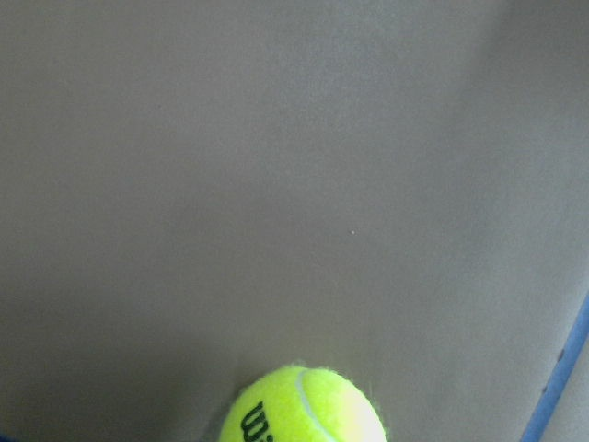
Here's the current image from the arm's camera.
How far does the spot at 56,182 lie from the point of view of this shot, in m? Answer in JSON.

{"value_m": 0.195}

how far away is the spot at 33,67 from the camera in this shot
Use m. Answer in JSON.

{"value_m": 0.194}

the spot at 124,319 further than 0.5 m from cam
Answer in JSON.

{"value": false}

